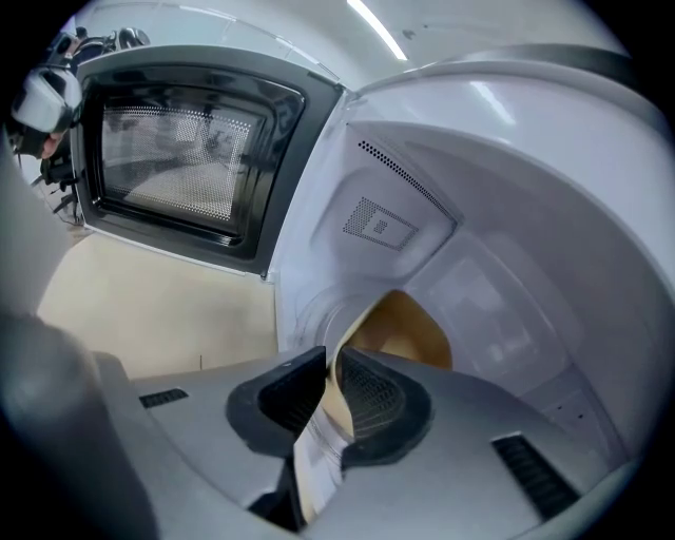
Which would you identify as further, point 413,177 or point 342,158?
point 413,177

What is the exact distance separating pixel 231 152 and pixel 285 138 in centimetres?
5.8

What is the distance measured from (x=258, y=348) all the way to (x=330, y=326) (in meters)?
0.090

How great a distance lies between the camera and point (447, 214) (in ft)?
0.731

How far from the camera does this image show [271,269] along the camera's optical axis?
21.4 centimetres

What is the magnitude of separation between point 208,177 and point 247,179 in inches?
1.93

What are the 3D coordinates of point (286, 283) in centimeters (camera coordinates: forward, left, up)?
(19.4, 6.2, -1.8)

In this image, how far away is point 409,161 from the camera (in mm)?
138

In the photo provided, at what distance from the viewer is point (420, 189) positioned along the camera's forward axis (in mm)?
177

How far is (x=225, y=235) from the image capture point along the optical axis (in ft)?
0.575

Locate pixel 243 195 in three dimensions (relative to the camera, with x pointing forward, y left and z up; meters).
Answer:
(0.150, 0.101, 0.079)

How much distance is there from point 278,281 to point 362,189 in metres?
0.153

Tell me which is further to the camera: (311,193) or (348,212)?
(348,212)

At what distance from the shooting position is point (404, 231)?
255mm

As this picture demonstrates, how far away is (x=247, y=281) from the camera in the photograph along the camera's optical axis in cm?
21.5

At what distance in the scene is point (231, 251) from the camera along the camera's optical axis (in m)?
0.185

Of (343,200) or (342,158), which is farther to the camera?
(343,200)
